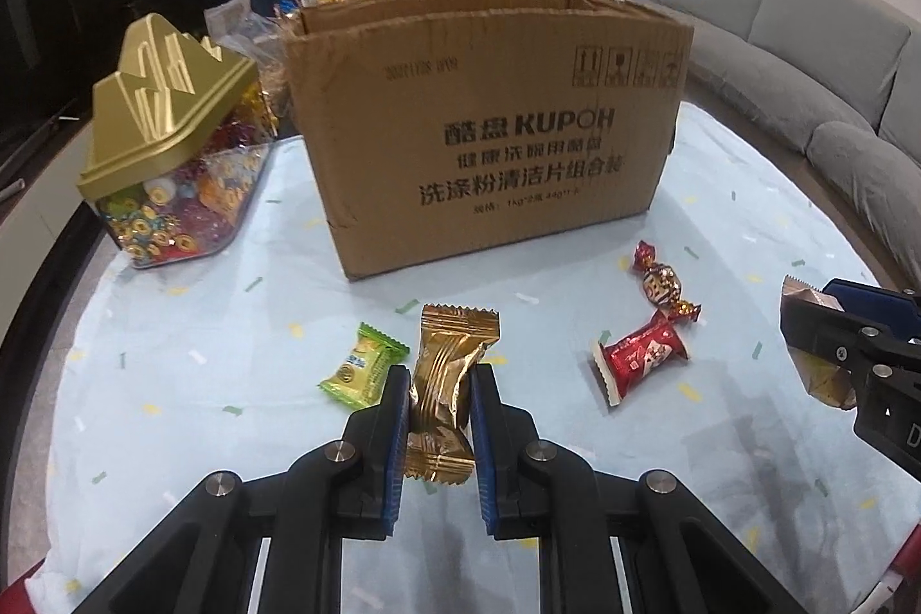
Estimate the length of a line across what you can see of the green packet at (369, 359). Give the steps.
Physical size ≈ 4.1 cm
Edge pixels: (343, 402), (385, 335)
Size in pixels = √((385 − 343)² + (402 − 335)²) = 79 px
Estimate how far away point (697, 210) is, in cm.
27.8
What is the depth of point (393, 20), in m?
0.143
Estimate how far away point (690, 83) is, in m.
0.942
